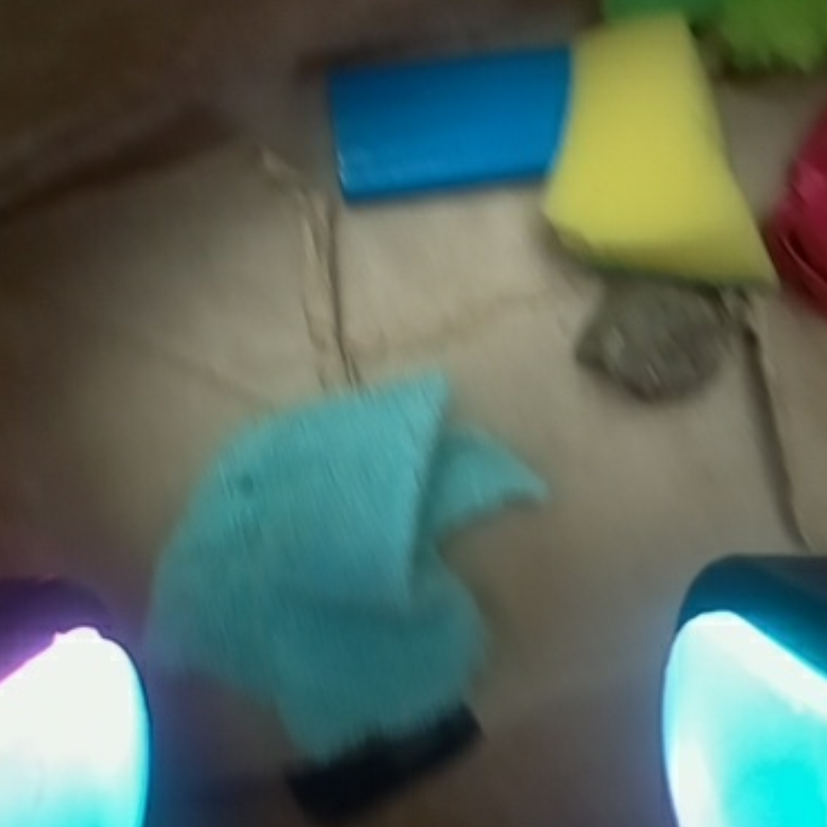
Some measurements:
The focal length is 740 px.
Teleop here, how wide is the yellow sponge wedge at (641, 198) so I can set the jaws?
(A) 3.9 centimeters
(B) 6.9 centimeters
(A) 3.9 centimeters

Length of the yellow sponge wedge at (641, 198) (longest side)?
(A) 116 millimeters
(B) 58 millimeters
(B) 58 millimeters

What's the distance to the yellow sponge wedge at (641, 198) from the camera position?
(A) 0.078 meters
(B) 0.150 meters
(B) 0.150 meters

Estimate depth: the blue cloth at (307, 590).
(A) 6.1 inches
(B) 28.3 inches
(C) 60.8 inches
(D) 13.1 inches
(A) 6.1 inches

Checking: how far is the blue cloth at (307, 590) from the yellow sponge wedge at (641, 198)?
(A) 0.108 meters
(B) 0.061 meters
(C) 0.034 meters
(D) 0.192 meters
(A) 0.108 meters

